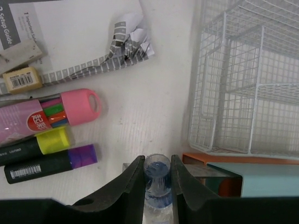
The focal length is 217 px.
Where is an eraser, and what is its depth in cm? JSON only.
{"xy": [22, 80], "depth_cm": 23.6}
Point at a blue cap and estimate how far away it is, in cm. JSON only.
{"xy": [157, 167], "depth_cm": 13.2}
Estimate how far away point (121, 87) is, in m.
0.30
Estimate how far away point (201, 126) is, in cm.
34.9
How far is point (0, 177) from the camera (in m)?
0.26
